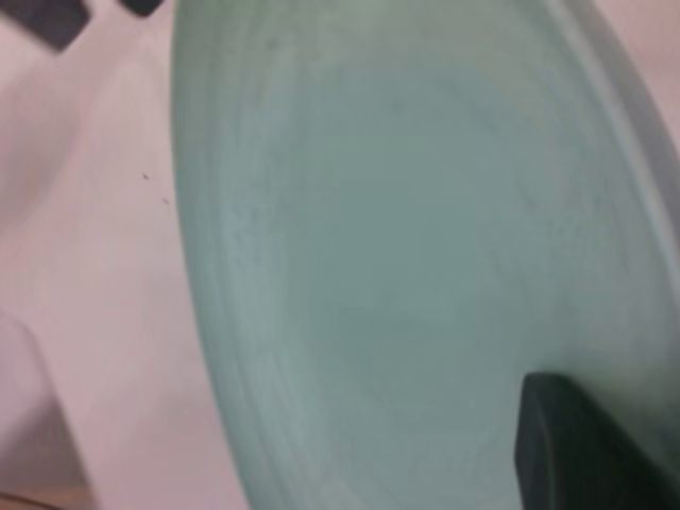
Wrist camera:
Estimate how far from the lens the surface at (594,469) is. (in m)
It's about 0.091 m away.
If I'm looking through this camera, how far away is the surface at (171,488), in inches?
14.7 in or so.
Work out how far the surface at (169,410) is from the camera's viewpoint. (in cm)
About 38.8 cm from the camera.
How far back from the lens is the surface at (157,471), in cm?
I'd estimate 38.1 cm.
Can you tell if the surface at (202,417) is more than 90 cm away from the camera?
no
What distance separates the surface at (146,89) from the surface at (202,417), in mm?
Close to 237 mm.
